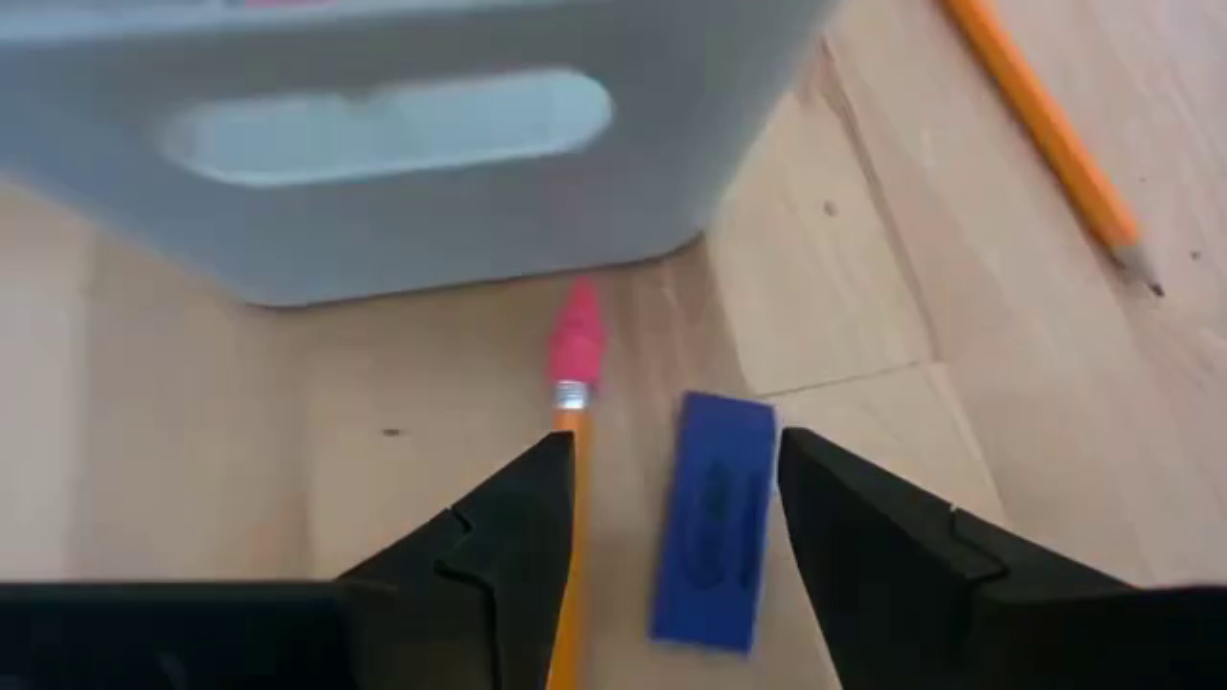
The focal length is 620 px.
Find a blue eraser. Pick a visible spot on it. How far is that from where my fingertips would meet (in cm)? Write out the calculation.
Where the fingertips would meet: pixel (677, 452), depth ~ 10.9 cm
Blue eraser: pixel (710, 577), depth ~ 12.2 cm
Ahead = object depth - fingertip depth = 12.2 - 10.9 = 1.3 cm
Right of the fingertips ~ 0.8 cm
Down from the fingertips ~ 2.7 cm
Distance = sqrt(ahead**2 + right**2 + down**2) = sqrt(1.3**2 + 0.8**2 + 2.7**2) = 3.1 cm
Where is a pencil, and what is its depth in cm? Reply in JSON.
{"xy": [1093, 194], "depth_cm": 15.5}
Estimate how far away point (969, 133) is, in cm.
16.6
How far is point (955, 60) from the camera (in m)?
0.174
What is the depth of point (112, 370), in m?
0.137
